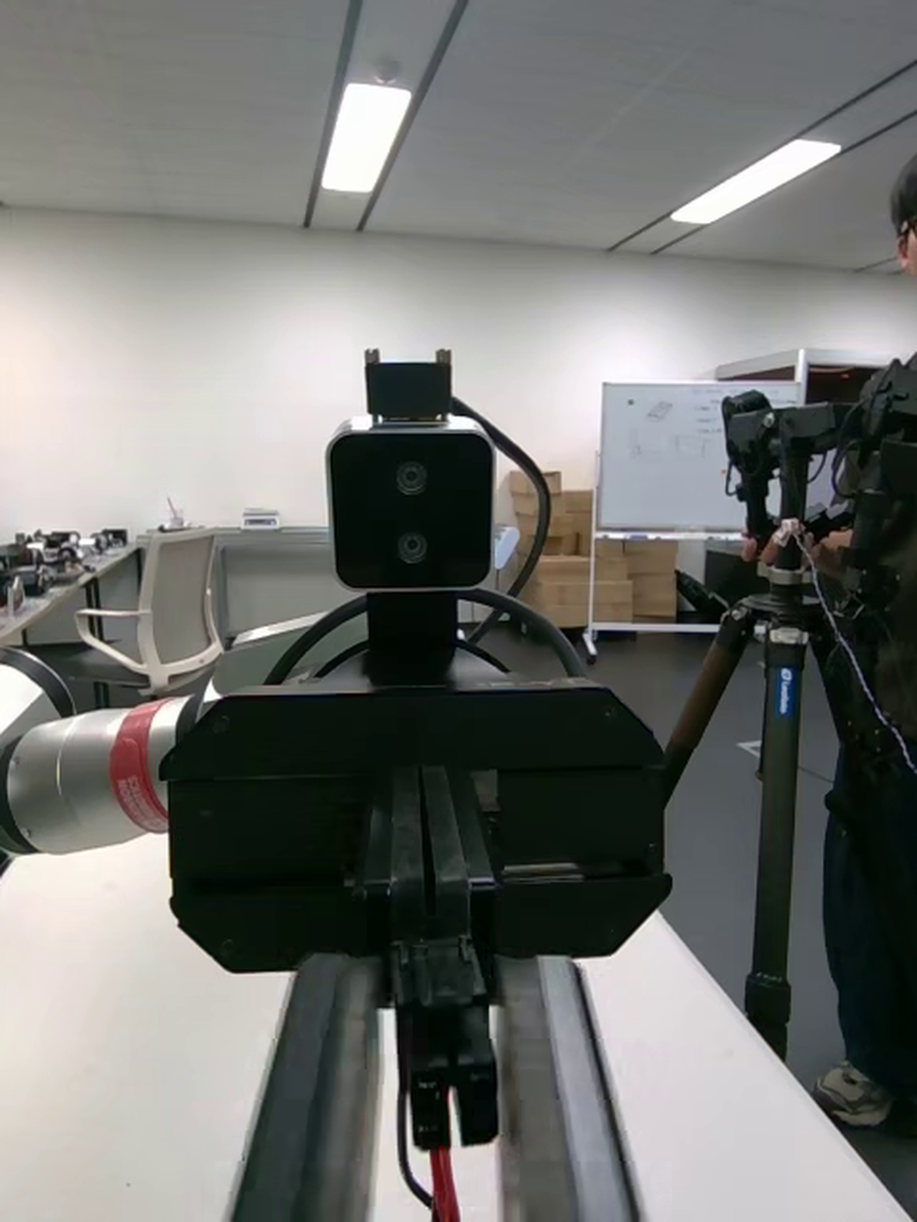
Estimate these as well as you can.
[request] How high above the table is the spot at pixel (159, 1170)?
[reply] About 0.0 cm
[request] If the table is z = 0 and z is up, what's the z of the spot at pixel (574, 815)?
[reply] About 38.7 cm
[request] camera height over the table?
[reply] About 46.6 cm
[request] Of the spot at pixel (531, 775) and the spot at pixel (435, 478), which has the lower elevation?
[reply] The spot at pixel (531, 775)
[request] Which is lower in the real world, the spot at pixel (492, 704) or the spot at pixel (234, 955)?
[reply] The spot at pixel (234, 955)
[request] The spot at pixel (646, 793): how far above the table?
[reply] About 39.1 cm
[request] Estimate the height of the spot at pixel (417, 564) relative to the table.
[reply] About 44.3 cm
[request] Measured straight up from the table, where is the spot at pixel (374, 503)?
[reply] About 45.9 cm
